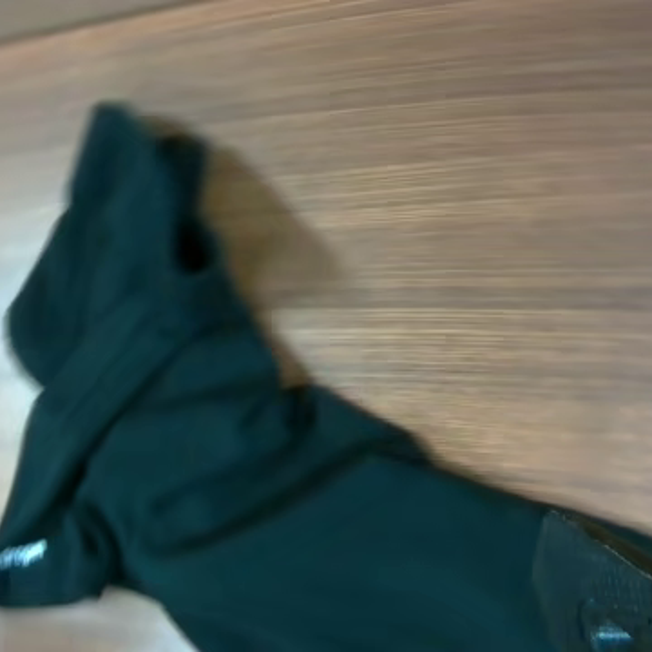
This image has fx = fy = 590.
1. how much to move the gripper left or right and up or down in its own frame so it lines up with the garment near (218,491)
0.031 meters left / 0.170 meters down.
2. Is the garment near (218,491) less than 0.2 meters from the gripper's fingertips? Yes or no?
No.
